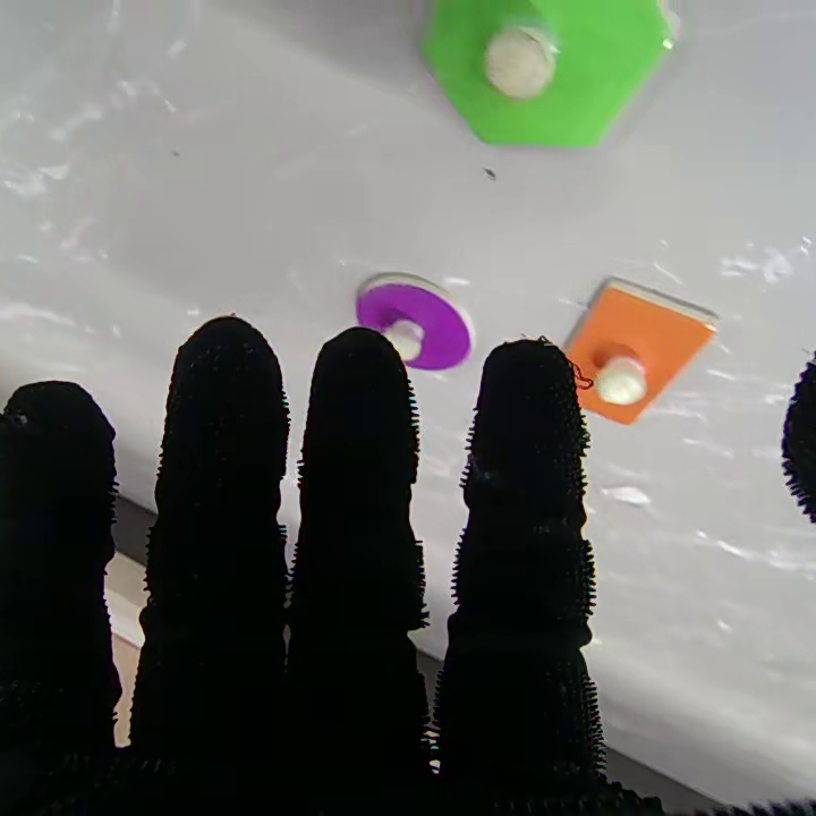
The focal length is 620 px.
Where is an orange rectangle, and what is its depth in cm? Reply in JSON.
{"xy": [634, 351], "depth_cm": 18.1}
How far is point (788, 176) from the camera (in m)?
0.129
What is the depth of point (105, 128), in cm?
20.5
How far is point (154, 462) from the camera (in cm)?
48.0
